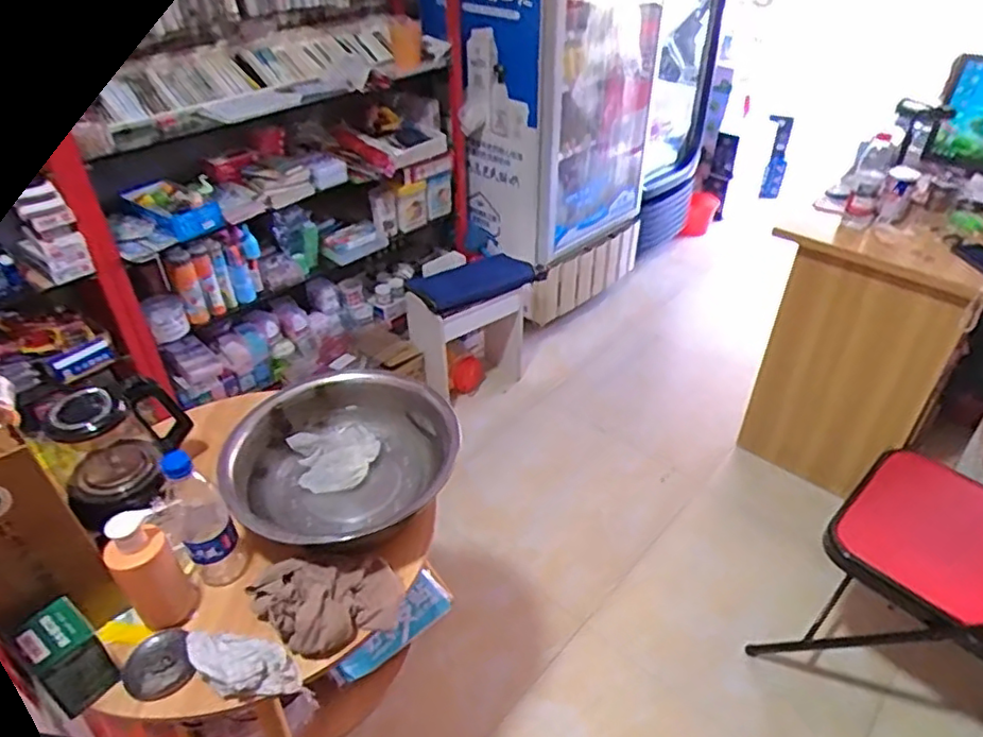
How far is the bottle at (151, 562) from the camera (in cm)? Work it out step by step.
Edges: (117, 514), (181, 624)
Actual span ≈ 15.7 cm
Span in the image = sqrt((181 - 117)^2 + (624 - 514)^2) = 127 px
Focal length ≈ 660 px
Depth = focal length * actual span / span in the image = 660 * 15.7 / 127 = 81.6 cm
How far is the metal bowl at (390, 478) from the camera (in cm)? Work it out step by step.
Edges: (217, 463), (455, 461)
Actual span ≈ 35.7 cm
Span in the image = sqrt((455 - 217)^2 + (463 - 461)^2) = 238 px
Depth = focal length * actual span / span in the image = 660 * 35.7 / 238 = 99.0 cm
